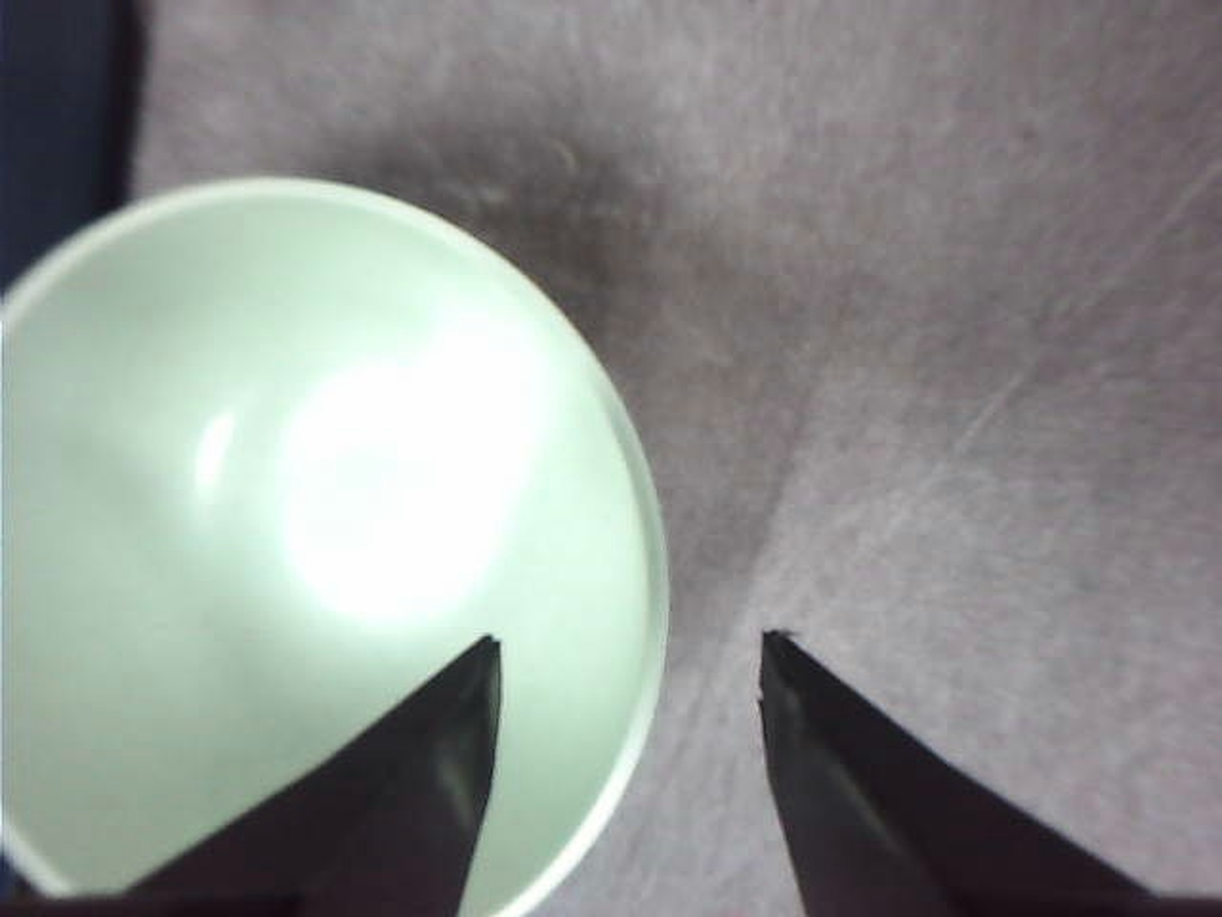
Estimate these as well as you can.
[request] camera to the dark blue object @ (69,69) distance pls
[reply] 19.9 cm
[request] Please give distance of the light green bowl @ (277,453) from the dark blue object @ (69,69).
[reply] 10.0 cm
